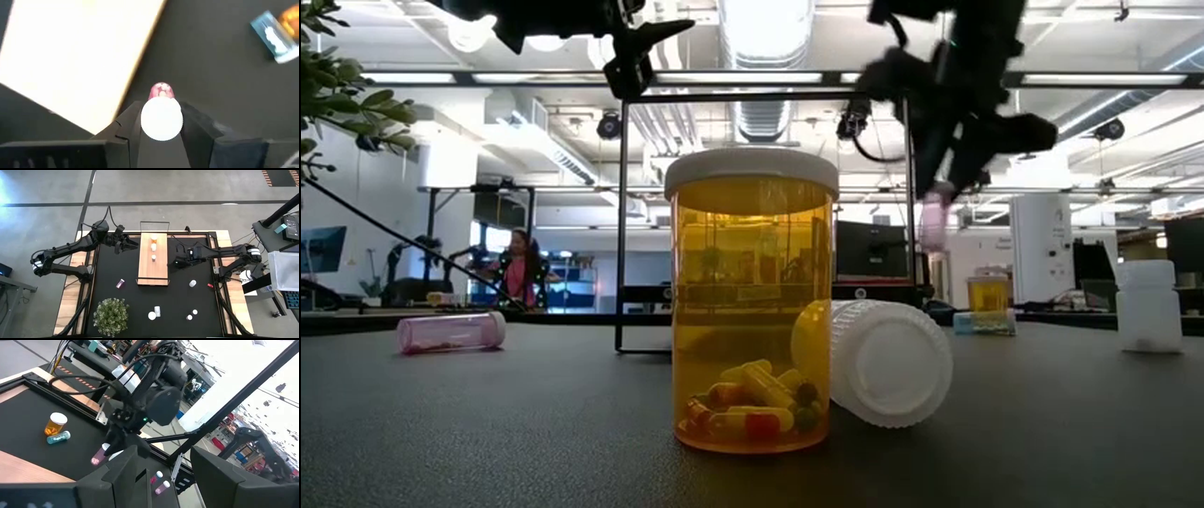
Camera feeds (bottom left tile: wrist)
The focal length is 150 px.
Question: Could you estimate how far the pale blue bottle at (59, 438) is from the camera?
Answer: 0.46 m.

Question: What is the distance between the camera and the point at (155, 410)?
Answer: 0.29 m.

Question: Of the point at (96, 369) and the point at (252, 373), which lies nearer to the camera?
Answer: The point at (96, 369).

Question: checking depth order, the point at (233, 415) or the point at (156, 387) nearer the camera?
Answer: The point at (156, 387).

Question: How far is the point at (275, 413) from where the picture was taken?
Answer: 4.03 m.

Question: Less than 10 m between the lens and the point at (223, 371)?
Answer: Yes.

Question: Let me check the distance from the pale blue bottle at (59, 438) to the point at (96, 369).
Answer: 0.53 m.

